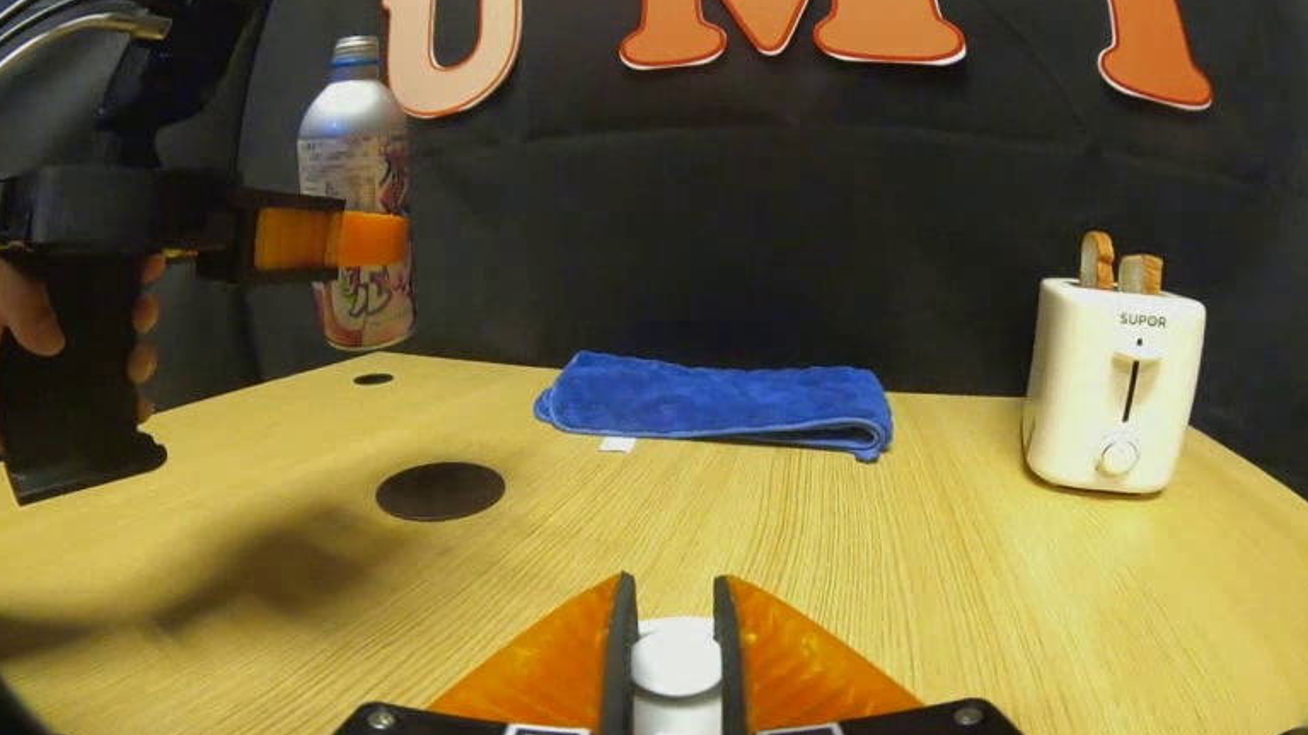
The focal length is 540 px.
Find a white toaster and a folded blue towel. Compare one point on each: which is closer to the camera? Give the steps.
White toaster: at (1116, 386), depth ≈ 27.3 cm
Folded blue towel: at (717, 399), depth ≈ 50.6 cm
Compare the depths: 27.3 < 50.6
Closer to the camera: white toaster
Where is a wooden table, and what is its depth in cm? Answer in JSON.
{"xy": [937, 575], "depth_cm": 25.4}
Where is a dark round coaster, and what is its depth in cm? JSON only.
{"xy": [440, 491], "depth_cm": 37.0}
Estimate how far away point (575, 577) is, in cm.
27.6
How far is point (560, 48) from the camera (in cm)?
52.7
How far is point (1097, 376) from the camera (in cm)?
28.3
